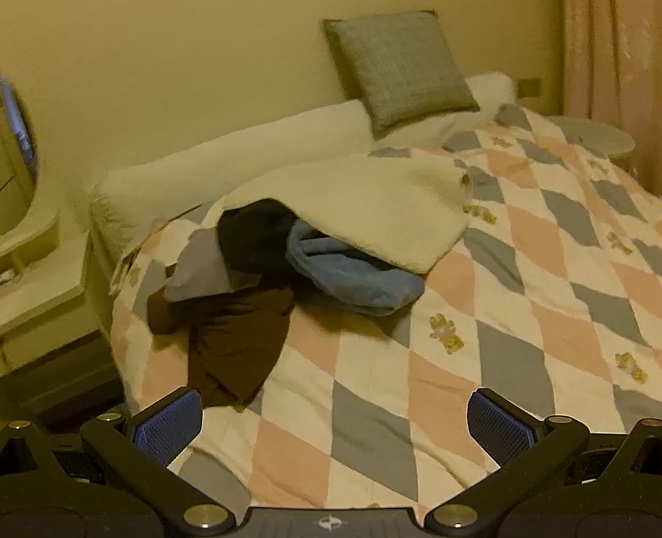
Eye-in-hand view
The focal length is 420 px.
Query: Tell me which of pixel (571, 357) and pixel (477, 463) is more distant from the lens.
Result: Pixel (571, 357)
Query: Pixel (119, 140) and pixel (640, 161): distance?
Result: 2067 millimeters
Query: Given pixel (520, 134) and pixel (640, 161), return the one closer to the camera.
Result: Pixel (520, 134)
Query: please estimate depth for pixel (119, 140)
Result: 1111 millimeters
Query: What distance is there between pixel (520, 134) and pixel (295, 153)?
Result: 695 millimeters
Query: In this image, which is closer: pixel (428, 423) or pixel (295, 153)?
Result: Pixel (428, 423)
